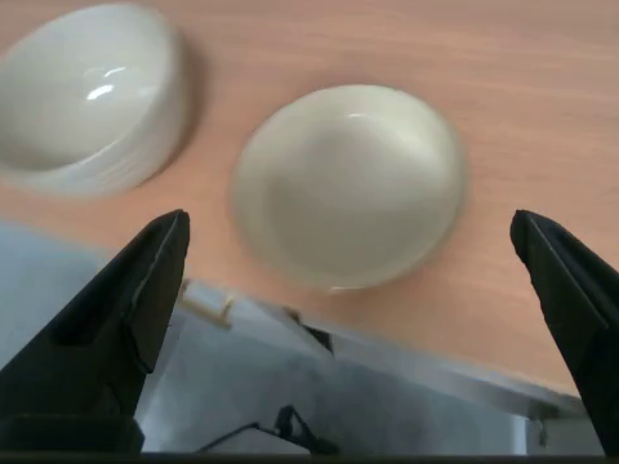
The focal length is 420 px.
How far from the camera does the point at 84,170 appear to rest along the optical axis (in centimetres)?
26.9

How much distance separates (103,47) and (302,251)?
24.2 centimetres

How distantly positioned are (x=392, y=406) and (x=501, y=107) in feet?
2.72

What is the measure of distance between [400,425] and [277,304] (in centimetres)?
79.1

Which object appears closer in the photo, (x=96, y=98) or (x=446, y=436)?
(x=96, y=98)

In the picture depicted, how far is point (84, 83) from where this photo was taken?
356mm

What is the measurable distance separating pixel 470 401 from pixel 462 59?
0.83 meters

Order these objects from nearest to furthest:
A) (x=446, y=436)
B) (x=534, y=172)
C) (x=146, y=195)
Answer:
(x=534, y=172) < (x=146, y=195) < (x=446, y=436)

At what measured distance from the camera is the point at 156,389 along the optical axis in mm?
1059

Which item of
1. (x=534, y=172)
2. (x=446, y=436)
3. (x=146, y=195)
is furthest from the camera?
(x=446, y=436)

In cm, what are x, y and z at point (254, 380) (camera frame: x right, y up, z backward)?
(-13.5, -36.8, -104.8)

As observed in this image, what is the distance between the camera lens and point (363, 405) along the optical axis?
3.175 feet

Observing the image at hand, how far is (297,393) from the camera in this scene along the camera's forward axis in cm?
101.1

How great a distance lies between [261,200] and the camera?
291 millimetres

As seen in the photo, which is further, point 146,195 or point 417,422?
point 417,422

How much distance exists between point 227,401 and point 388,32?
3.121 ft

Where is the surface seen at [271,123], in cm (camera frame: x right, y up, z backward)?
(-2.7, 7.8, -30.3)

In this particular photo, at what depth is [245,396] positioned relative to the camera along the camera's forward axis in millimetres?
1037

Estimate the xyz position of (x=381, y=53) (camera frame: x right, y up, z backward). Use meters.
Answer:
(0.056, 0.139, -0.325)

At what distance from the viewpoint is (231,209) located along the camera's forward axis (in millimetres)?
286

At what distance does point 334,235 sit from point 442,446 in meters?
0.81

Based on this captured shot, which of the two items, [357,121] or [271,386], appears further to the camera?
[271,386]

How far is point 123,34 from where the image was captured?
1.106 ft
